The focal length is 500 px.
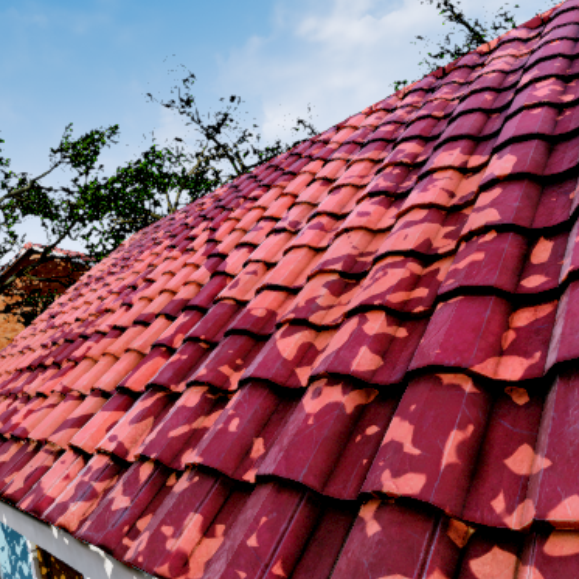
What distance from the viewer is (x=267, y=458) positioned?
89.9 inches

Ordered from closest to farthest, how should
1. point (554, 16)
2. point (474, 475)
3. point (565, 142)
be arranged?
point (474, 475)
point (565, 142)
point (554, 16)

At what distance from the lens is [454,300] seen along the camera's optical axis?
2.43m

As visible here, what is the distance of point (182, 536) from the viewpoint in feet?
7.39

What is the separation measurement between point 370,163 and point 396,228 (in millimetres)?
1818

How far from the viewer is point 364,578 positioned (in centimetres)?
161

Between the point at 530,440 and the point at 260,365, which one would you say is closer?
the point at 530,440

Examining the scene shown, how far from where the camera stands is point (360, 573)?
1.63 meters

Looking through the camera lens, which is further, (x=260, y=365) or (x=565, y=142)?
(x=565, y=142)

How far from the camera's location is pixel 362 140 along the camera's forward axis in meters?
5.94

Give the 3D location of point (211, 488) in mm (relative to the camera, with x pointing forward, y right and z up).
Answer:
(2410, -381, -915)

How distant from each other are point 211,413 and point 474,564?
175 cm

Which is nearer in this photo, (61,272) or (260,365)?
(260,365)

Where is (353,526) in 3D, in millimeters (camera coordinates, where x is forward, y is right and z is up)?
(1852, 196, -796)

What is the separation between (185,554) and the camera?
2209mm

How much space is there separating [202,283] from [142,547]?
3145mm

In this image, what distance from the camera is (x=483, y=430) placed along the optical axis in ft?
6.26

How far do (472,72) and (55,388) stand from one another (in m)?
5.69

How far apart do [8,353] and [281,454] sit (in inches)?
330

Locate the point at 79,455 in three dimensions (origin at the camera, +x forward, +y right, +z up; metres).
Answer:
(3.53, -1.52, -1.18)

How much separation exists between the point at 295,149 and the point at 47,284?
19.9m

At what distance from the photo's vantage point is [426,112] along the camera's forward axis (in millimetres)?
4974

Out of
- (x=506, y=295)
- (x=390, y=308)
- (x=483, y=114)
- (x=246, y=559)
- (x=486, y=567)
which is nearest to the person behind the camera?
(x=486, y=567)
